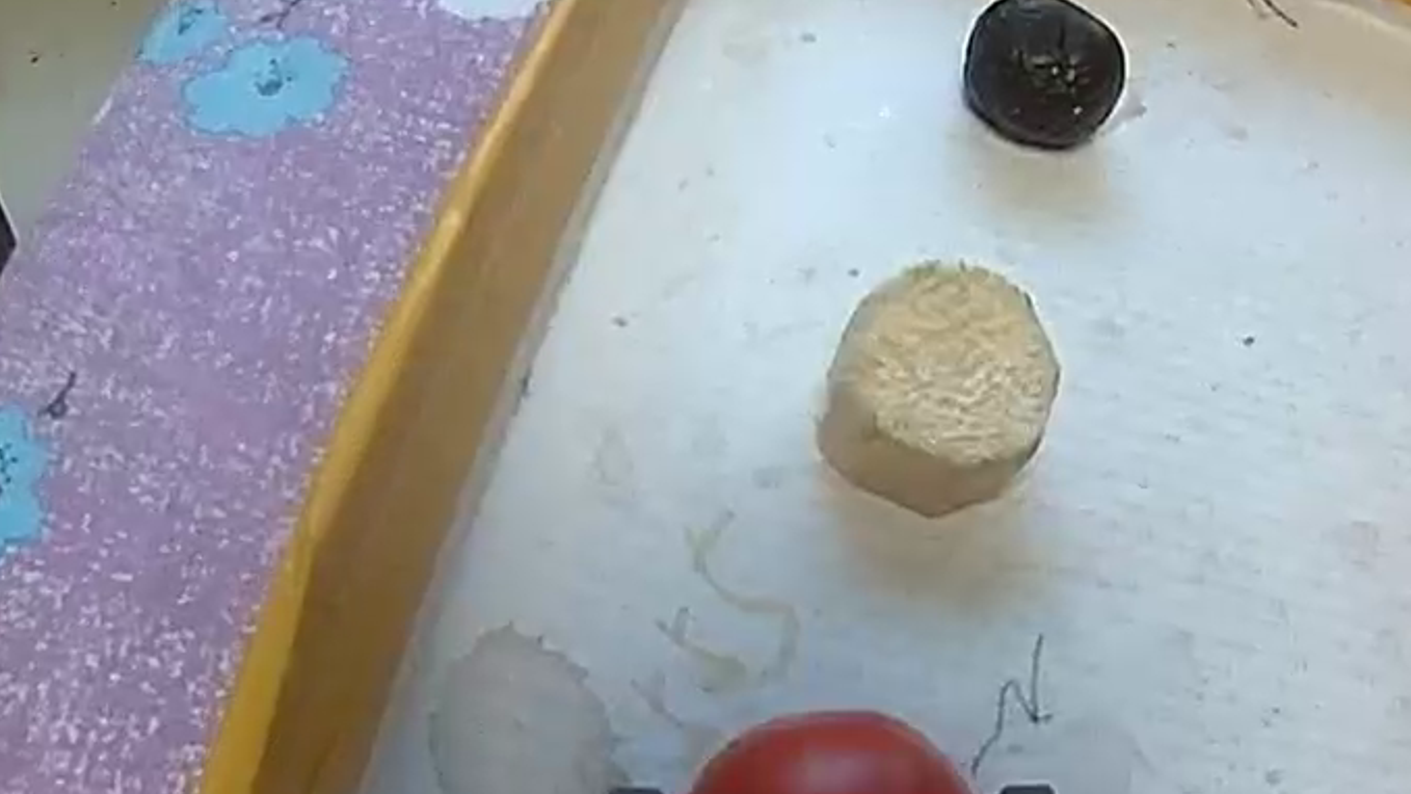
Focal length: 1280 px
[request] Is the pale round block seen at (x=940, y=400) over 4 cm wide? Answer yes or no.
[reply] No.
[request] Horizontal centring check: should the pale round block seen at (x=940, y=400) move left or right, with the camera held still?
[reply] Left.
